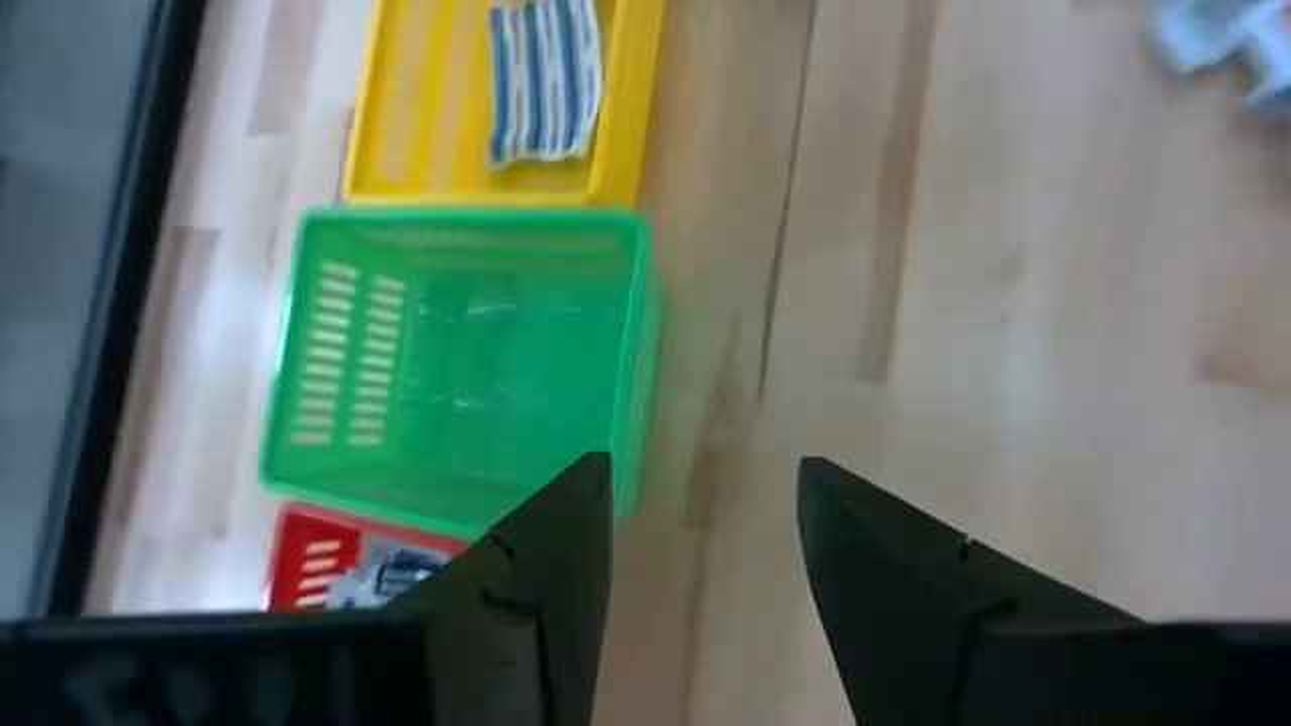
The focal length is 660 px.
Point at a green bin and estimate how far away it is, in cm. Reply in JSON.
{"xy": [468, 359], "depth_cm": 29.1}
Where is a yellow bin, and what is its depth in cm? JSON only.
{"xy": [424, 113], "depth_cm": 27.7}
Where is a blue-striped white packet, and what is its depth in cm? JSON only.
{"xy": [549, 79], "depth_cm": 28.3}
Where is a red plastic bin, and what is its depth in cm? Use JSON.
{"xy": [319, 533], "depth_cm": 25.7}
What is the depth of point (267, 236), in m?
0.346
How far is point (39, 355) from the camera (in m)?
0.458
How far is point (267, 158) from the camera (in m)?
0.352
